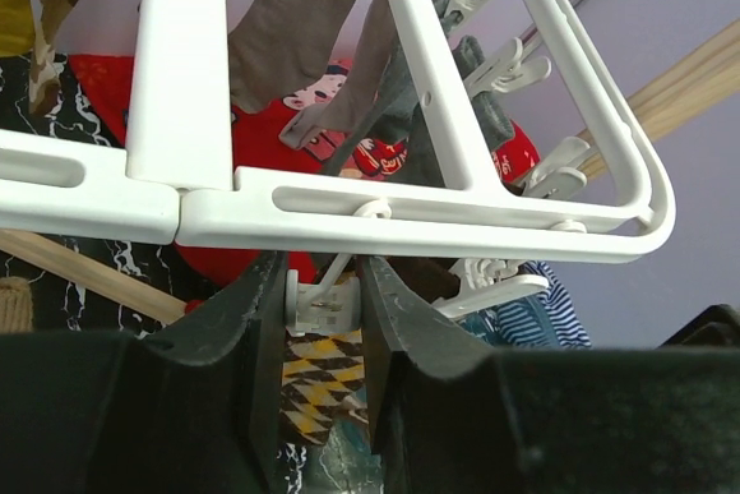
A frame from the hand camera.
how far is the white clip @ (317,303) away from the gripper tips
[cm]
Around 1.8cm to the white clip @ (317,303).
